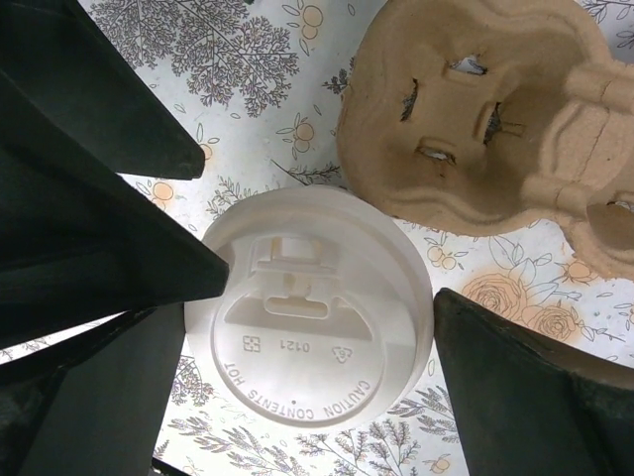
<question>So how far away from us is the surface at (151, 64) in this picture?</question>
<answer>24.1 centimeters</answer>
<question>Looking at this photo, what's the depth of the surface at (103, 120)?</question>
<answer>14.7 centimeters</answer>
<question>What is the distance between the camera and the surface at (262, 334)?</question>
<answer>13.8 centimeters</answer>
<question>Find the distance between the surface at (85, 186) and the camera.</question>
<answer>8.9 centimeters</answer>
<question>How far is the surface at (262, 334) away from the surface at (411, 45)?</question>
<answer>15.7 centimeters</answer>
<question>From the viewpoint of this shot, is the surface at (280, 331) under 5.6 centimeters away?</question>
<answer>no</answer>
